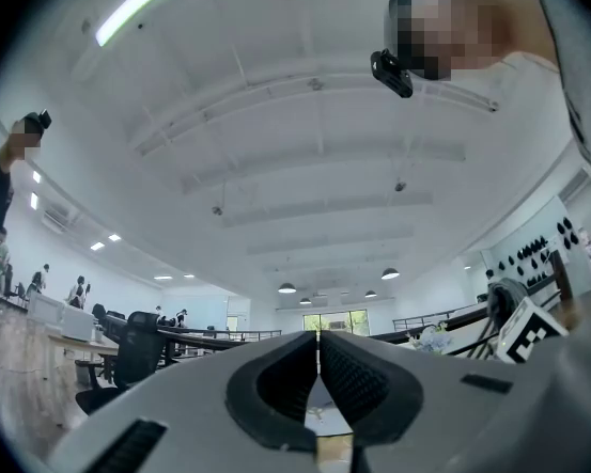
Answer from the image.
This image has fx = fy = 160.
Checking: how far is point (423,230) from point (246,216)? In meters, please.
roughly 4.79 meters
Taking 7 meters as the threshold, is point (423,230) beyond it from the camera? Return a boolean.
false
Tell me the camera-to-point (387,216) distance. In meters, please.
roughly 3.53 meters
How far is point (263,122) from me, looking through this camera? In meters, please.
roughly 2.00 meters
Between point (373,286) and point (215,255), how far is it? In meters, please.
roughly 5.57 meters
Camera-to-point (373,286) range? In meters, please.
roughly 5.63 meters
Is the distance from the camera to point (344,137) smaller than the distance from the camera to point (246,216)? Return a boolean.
true
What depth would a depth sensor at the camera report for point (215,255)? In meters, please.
roughly 3.90 meters
